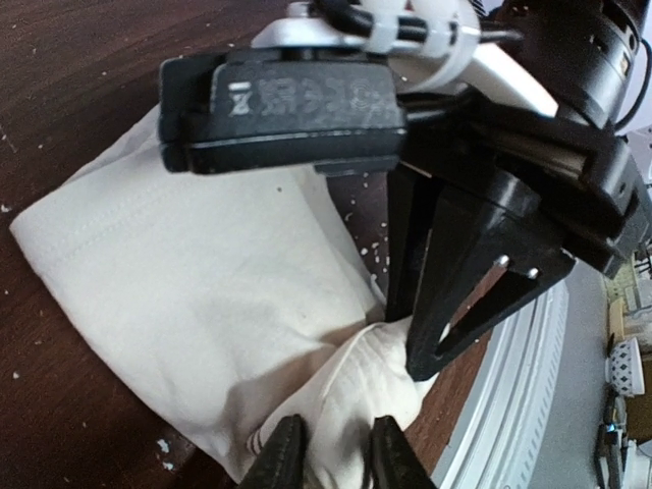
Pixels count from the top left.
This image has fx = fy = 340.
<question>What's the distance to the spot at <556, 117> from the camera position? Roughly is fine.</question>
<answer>Approximately 0.07 m.</answer>
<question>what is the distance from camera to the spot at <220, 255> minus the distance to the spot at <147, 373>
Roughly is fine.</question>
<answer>Around 0.02 m deeper.</answer>
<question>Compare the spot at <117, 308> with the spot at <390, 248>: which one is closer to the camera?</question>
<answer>the spot at <117, 308></answer>
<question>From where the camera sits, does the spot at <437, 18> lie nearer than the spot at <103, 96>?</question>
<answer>yes</answer>
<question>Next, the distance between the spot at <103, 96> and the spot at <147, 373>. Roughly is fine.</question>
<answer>Estimated: 0.10 m.</answer>
